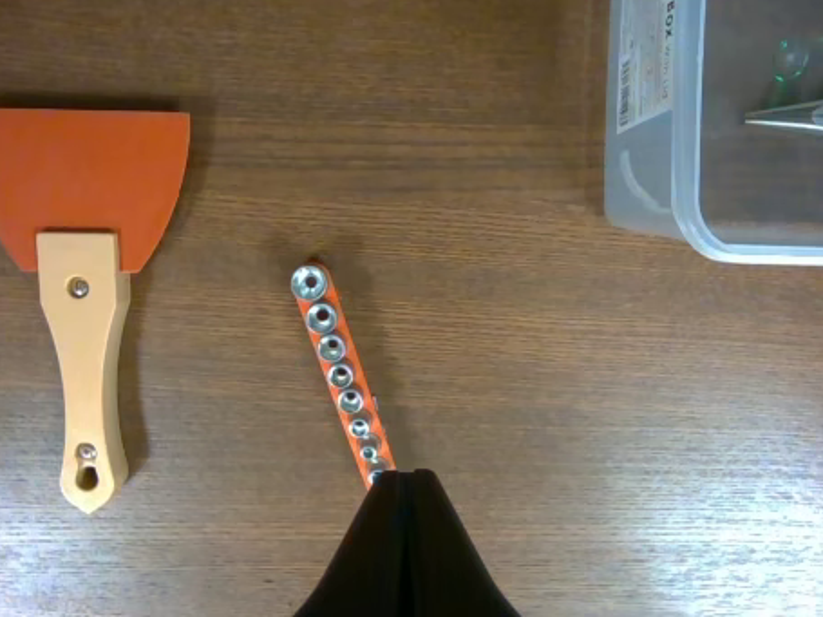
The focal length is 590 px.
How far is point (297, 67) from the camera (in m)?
0.268
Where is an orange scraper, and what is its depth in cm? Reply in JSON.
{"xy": [75, 170], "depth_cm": 25.5}
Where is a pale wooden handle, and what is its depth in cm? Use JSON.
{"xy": [82, 281], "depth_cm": 26.0}
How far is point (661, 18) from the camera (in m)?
0.204
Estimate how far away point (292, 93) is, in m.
0.269
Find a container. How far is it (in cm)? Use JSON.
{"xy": [738, 40], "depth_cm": 27.4}
